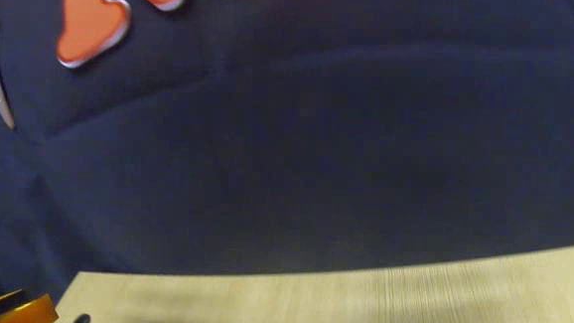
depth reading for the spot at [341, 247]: 343 mm
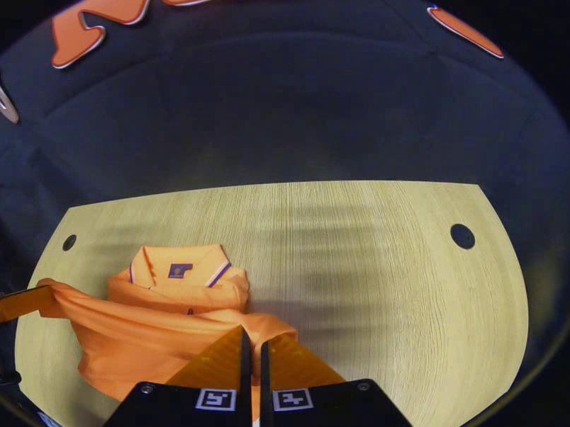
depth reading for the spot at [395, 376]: 178 mm
